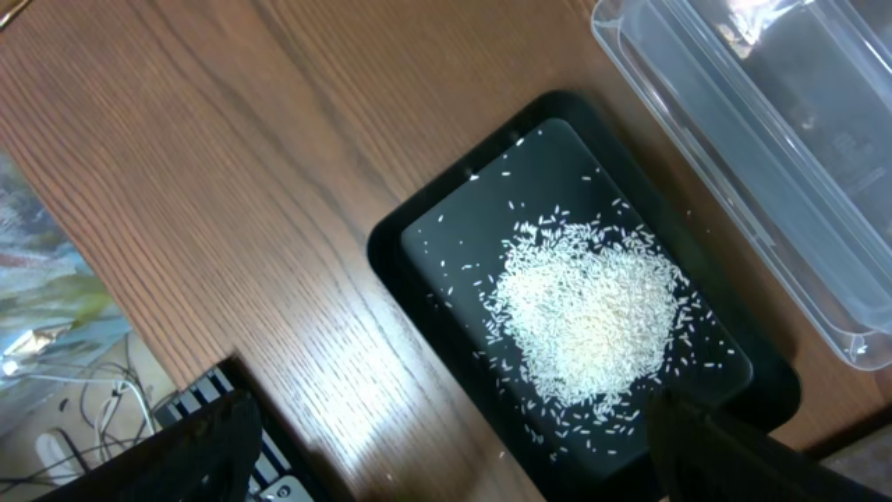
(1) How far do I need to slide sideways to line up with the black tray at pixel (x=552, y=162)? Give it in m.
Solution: Right 0.078 m.
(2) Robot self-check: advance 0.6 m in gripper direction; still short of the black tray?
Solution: No.
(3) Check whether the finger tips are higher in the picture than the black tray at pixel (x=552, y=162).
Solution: No.
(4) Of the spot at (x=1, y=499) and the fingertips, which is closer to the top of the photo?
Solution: The fingertips.
